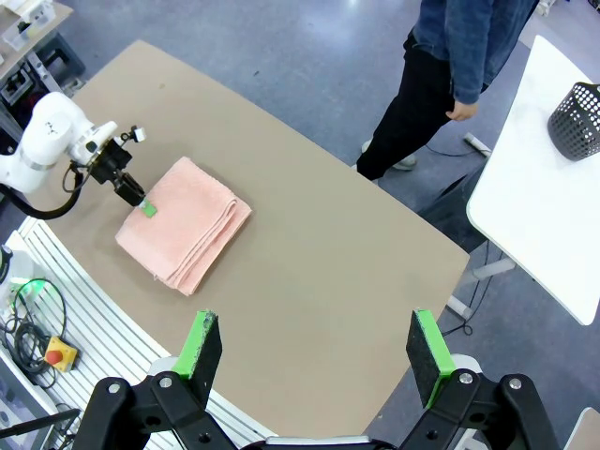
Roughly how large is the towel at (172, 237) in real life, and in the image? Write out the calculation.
Actual size ≈ 24.0 cm
Edge pixels: (148, 270), (216, 179)
Size in pixels = √((216 - 148)² + (270 - 179)²) = 114 px
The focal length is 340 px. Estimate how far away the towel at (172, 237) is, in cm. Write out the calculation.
Depth = focal length · actual size / size in pixels = 340 · 24.0 / 114 = 71.6 cm
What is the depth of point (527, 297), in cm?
167.1
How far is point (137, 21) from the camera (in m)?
2.079
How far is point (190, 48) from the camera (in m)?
1.999
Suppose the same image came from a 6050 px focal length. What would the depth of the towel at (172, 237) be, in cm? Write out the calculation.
Depth = focal length · actual size / size in pixels = 6050 · 24.0 / 114 = 1273.7 cm
